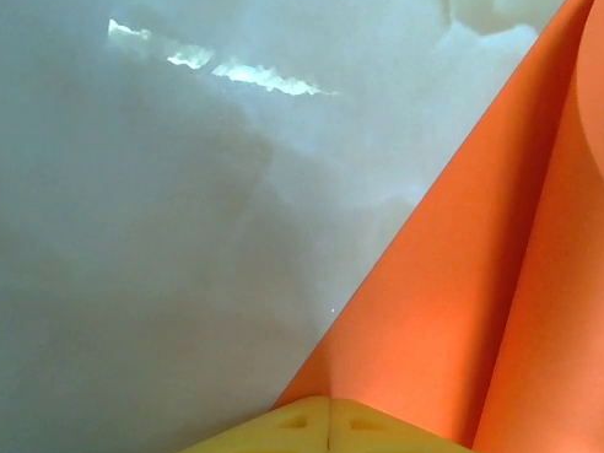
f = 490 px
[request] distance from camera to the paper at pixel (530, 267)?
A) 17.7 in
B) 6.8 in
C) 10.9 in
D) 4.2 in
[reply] D
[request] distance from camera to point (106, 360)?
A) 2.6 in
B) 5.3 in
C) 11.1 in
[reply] A
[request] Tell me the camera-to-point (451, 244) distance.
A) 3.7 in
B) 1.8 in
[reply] A
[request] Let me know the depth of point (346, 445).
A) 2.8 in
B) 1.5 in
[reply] A
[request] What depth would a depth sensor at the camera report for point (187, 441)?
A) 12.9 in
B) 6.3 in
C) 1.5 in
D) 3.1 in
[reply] D
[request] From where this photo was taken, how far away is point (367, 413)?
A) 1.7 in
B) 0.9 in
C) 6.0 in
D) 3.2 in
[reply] D
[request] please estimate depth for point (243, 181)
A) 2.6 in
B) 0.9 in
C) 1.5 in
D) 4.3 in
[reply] A
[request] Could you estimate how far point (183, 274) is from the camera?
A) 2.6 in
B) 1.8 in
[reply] A
